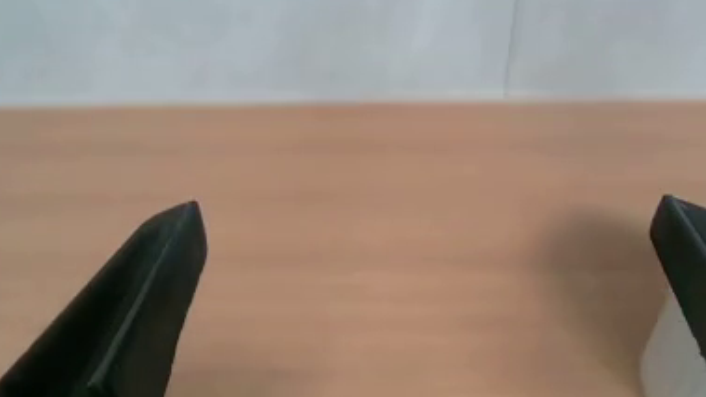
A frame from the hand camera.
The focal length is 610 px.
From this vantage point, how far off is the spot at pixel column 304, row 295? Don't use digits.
fifty-four centimetres
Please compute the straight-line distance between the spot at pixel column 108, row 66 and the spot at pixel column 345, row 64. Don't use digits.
thirty-one centimetres
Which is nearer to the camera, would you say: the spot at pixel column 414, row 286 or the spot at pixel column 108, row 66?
the spot at pixel column 414, row 286
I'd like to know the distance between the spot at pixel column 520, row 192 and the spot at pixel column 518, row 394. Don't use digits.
twenty-six centimetres
